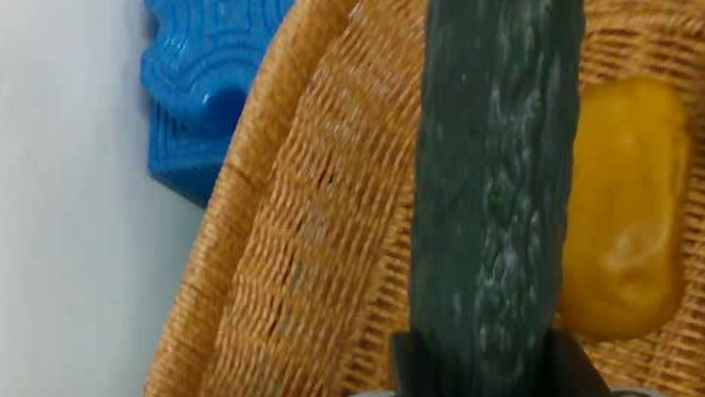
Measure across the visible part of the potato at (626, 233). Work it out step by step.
True size ≈ 9.4 cm
Edges: (618, 340), (638, 79)
Size in the image = √((638 − 618)² + (340 − 79)²) = 262 px
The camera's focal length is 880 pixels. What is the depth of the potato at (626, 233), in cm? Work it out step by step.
Depth = focal length × true size ÷ size in the image = 880 × 9.4 ÷ 262 = 31.6 cm
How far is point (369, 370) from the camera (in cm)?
37.5
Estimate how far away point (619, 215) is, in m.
0.305
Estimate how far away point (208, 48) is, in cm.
54.1
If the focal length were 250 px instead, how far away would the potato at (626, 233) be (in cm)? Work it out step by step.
Depth = focal length × true size ÷ size in the image = 250 × 9.4 ÷ 262 = 9.0 cm
